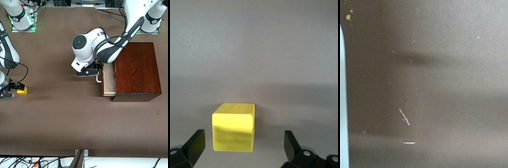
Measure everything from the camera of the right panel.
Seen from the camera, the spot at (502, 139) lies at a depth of 0.259 metres.
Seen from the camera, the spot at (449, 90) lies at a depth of 0.264 metres.
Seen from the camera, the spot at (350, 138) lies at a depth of 0.299 metres.
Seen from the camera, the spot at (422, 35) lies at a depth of 0.263 metres.
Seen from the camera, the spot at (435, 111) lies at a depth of 0.271 metres.
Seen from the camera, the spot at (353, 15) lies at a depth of 0.276 metres.
